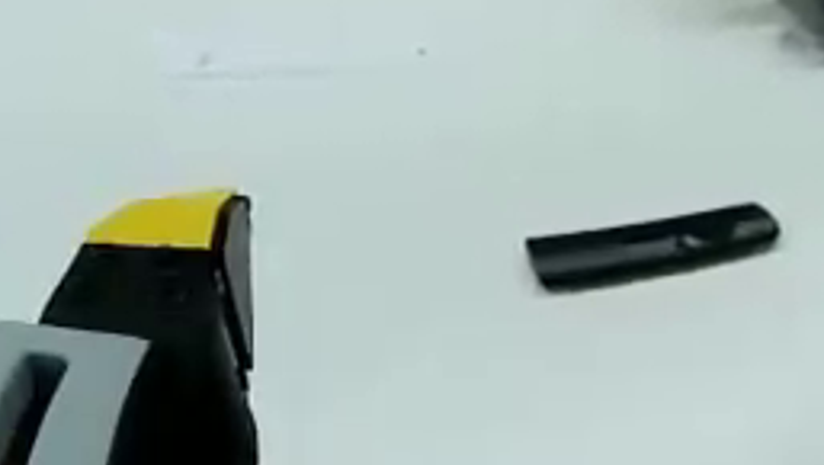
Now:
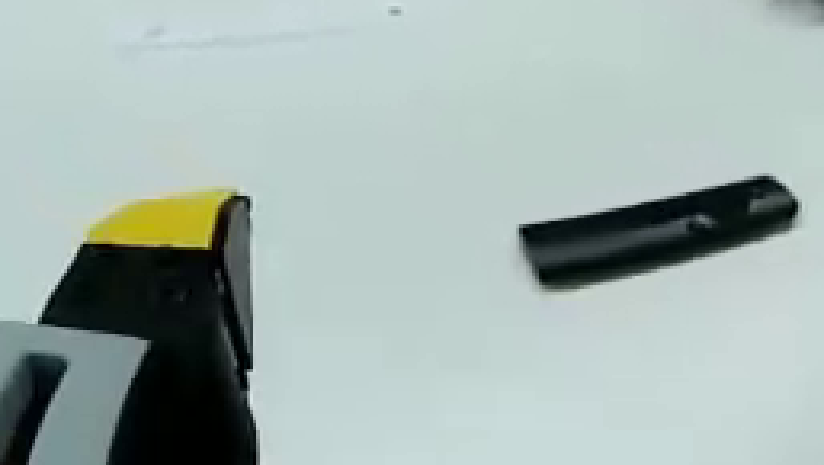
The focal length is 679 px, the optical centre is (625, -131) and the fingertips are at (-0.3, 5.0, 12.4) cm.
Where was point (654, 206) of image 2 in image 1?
[651, 226]
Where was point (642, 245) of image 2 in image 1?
[638, 259]
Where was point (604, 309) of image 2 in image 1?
[604, 317]
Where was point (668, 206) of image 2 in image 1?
[663, 226]
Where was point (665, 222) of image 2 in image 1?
[658, 240]
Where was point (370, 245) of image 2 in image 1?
[386, 255]
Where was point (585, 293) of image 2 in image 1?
[586, 300]
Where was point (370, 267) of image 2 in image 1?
[385, 273]
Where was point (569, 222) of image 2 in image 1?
[573, 236]
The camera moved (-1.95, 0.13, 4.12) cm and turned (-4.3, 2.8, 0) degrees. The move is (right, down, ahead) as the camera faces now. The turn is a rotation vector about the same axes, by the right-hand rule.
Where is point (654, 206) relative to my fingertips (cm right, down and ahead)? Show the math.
Match in image 1: (651, 226)
Lens distortion: too large to triangulate
Depth by eye ≈ 32.5 cm
Right of the camera ≈ 1.5 cm
Down from the camera ≈ 17.7 cm
From the fingertips = (right, down, depth) - fingertips = (1.5, 17.7, 32.5) - (-0.3, 5.0, 12.4) = (1.8, 12.7, 20.1) cm
Would the fingertips close on that exact spot? no
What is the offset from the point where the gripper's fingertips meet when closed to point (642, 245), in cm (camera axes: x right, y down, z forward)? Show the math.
Match in image 1: (638, 259)
Lens distortion: too large to triangulate
Depth by eye ≈ 29.6 cm
Right of the camera ≈ 0.9 cm
Down from the camera ≈ 18.4 cm
From the fingertips = (right, down, depth) - fingertips = (0.9, 18.4, 29.6) - (-0.3, 5.0, 12.4) = (1.2, 13.4, 17.2) cm
Would the fingertips close on that exact spot? no
